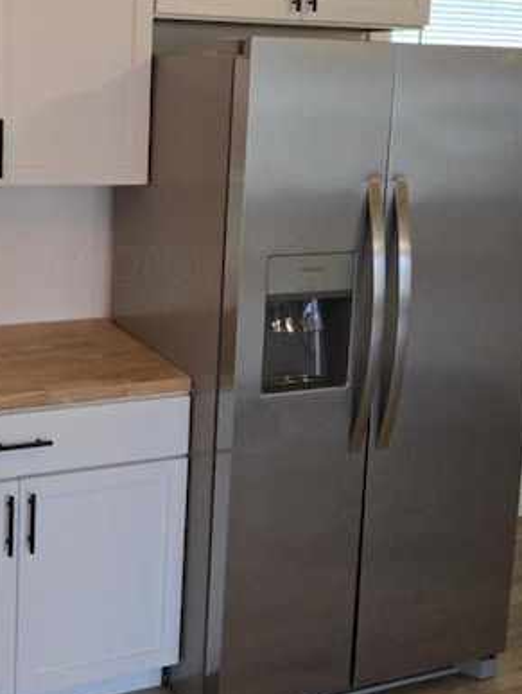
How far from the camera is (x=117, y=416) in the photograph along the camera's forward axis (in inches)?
101

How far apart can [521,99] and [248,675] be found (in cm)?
166

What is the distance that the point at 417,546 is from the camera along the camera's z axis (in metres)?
2.86

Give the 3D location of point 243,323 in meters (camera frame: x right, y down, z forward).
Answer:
(-0.05, -0.06, 2.44)

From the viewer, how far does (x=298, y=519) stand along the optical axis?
2.64 m

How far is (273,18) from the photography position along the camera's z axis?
2829 millimetres

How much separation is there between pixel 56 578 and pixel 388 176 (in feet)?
4.36

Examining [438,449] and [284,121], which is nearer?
[284,121]

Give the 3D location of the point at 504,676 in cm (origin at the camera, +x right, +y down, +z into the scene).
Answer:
(72, 97, 317)

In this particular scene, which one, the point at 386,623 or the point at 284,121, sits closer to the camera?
the point at 284,121

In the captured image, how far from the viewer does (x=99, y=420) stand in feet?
8.37

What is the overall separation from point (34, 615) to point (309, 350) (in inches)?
38.6

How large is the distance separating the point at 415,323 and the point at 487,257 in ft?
0.91

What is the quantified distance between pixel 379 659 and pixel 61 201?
1599 millimetres

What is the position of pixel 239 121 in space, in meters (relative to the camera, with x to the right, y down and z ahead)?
(-0.05, -0.53, 2.34)

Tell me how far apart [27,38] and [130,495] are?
1.23 metres

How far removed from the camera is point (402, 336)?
2581 mm

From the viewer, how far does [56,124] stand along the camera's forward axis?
2622mm

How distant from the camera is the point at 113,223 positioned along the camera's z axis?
3075 mm

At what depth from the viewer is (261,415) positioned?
99.4 inches
